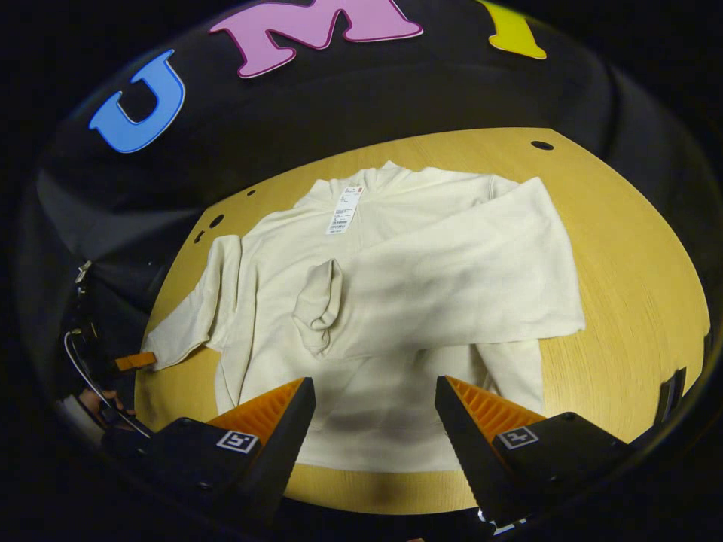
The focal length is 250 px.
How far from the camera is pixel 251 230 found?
42.9cm

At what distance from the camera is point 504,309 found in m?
0.180

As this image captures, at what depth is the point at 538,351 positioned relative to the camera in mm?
158

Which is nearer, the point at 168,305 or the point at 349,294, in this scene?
the point at 349,294

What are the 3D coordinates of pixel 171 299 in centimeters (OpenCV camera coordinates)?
(-43.9, 6.9, 42.5)

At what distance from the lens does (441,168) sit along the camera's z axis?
39.3 cm

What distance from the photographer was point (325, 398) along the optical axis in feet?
0.645

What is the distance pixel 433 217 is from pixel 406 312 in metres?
0.155

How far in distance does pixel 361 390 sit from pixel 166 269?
84.9 cm

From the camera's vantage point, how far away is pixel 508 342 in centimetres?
16.8

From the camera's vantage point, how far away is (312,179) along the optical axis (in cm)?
51.3

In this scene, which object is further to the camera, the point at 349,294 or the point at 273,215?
the point at 273,215

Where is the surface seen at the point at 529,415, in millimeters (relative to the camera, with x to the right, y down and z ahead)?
(79, 77, 73)

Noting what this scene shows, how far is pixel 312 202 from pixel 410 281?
10.41 inches

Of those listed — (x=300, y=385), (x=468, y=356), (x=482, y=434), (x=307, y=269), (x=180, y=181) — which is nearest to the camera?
(x=482, y=434)

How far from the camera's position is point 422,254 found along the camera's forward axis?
0.261m

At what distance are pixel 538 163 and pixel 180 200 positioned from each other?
0.967m

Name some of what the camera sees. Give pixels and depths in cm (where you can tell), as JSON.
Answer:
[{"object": "cream garment", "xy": [414, 285], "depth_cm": 24.1}, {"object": "wooden table", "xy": [625, 249]}]
